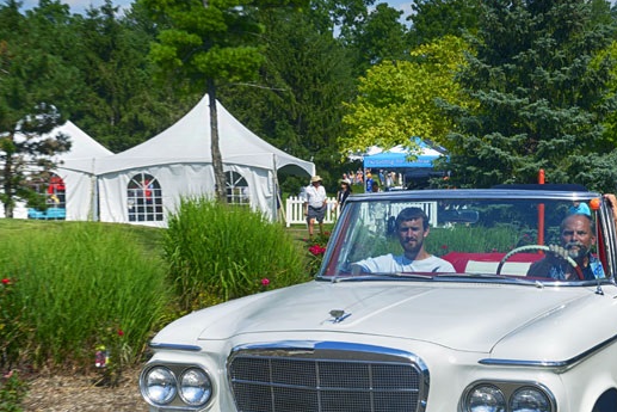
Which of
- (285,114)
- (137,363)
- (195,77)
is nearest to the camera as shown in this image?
(137,363)

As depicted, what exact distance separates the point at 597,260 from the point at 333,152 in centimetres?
5058

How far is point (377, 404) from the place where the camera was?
15.2ft

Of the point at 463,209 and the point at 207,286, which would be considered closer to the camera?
the point at 463,209

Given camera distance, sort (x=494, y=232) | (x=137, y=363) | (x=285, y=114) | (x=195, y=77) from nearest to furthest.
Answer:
(x=494, y=232) → (x=137, y=363) → (x=195, y=77) → (x=285, y=114)

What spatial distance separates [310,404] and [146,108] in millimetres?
57425

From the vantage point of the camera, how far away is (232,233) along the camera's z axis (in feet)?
36.0

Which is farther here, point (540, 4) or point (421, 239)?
point (540, 4)

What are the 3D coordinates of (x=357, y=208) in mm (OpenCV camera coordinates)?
(308, 16, 6612)

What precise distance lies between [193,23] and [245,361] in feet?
99.6

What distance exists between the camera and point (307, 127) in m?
58.7

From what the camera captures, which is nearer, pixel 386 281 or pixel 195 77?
pixel 386 281

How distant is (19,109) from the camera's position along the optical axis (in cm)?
2341

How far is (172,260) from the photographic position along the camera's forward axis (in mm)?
10829

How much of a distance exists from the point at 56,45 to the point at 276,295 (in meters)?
21.4

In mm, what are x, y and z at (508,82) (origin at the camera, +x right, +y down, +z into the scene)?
(5329, -3262, 27951)

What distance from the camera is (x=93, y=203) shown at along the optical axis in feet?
115

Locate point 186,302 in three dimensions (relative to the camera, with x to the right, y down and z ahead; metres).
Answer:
(-1.22, 0.97, 10.61)

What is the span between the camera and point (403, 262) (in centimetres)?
626

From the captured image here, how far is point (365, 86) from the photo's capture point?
44.2 m

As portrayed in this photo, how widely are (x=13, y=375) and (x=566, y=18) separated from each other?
78.8 feet

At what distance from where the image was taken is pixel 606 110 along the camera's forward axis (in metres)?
27.7

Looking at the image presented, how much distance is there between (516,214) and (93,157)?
99.4 ft
